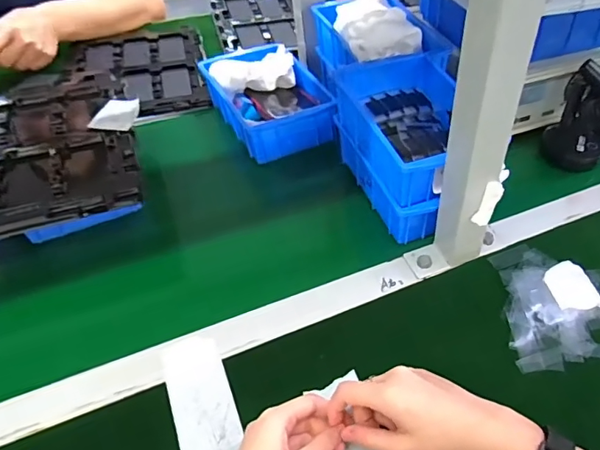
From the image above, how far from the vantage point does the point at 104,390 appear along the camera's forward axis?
1.564 ft

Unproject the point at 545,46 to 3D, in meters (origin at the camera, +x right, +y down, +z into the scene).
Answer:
(0.368, -0.267, 0.674)

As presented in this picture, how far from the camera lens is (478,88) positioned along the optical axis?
14.63 inches

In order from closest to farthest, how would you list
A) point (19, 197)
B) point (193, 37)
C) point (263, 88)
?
point (19, 197) < point (263, 88) < point (193, 37)

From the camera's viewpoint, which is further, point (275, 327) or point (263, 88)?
point (263, 88)

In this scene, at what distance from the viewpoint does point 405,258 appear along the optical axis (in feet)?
1.767

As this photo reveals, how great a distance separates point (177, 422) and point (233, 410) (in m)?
0.049

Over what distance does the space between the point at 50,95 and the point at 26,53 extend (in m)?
0.186

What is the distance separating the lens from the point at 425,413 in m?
0.340

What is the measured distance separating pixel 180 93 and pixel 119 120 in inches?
8.15

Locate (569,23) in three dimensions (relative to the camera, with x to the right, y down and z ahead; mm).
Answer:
(385, -287, 638)

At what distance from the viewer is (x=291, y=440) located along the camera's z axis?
0.391 m

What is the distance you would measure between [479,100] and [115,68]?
2.361ft

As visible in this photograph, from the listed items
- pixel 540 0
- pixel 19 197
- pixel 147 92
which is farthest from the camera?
pixel 147 92

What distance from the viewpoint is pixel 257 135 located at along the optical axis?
66.5 centimetres

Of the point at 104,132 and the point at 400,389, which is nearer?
the point at 400,389

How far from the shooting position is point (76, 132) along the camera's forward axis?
671 millimetres

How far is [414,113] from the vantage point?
0.591 metres

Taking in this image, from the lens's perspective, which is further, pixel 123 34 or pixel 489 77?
pixel 123 34

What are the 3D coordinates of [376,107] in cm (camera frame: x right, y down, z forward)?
(10.0, -14.5, 59.9)

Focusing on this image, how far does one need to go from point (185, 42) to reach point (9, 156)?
1.428ft

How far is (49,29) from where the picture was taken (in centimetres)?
91.3

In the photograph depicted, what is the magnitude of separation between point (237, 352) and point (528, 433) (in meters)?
0.286
